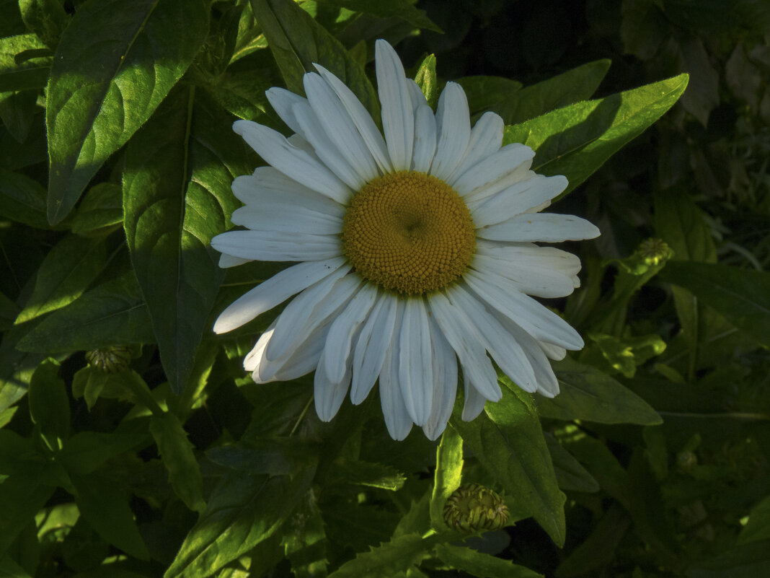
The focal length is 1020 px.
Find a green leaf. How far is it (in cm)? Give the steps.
Pixel: (179, 218)
Edge pixels: (171, 387), (185, 86)
Apparent size = √((185 − 171)² + (387 − 86)²) = 301 px
True size ≈ 6.0 cm
Distance from the camera = focal length × true size / apparent size = 1020 × 6.0 / 301 = 20.3 cm
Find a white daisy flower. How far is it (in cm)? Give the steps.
Pixel: (399, 252)
Edge pixels: (270, 89), (543, 395)
Apparent size = √((543 − 270)² + (395 − 89)²) = 410 px
True size ≈ 8.1 cm
Distance from the camera = focal length × true size / apparent size = 1020 × 8.1 / 410 = 20.2 cm
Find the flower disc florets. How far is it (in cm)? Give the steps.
Pixel: (408, 233)
Edge pixels: (344, 217), (473, 248)
Apparent size = √((473 − 344)² + (248 − 217)²) = 133 px
True size ≈ 2.6 cm
Distance from the camera = focal length × true size / apparent size = 1020 × 2.6 / 133 = 19.9 cm
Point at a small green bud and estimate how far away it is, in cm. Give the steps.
Pixel: (475, 509)
Edge pixels: (443, 507), (507, 511)
Apparent size = √((507 − 443)² + (511 − 507)²) = 64 px
True size ≈ 1.3 cm
Distance from the camera = focal length × true size / apparent size = 1020 × 1.3 / 64 = 20.7 cm
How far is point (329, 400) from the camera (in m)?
0.197
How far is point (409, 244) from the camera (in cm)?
20.4
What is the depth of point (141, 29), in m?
0.197
